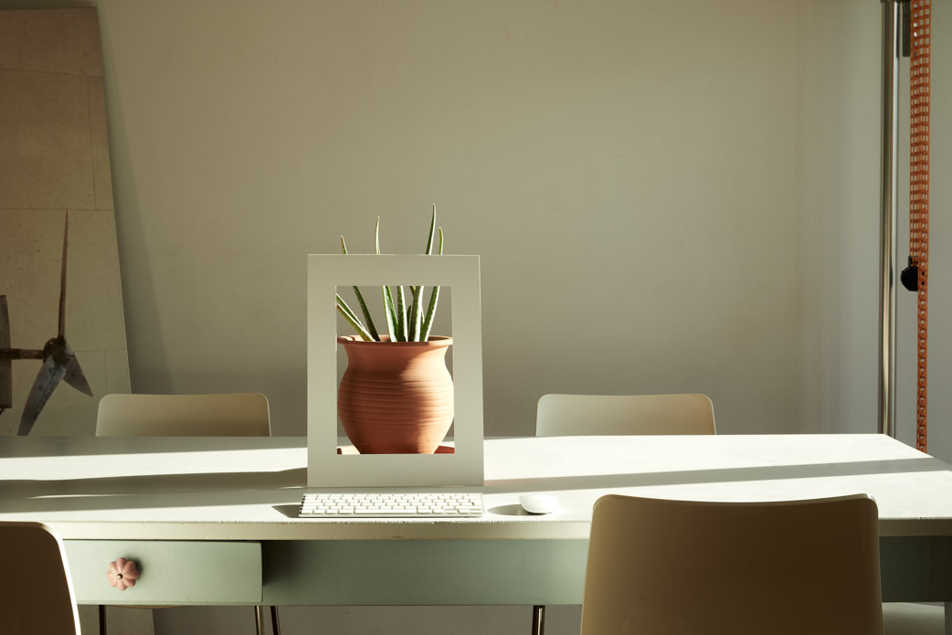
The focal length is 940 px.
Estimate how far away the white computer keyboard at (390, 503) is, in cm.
163.0
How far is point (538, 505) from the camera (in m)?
1.595
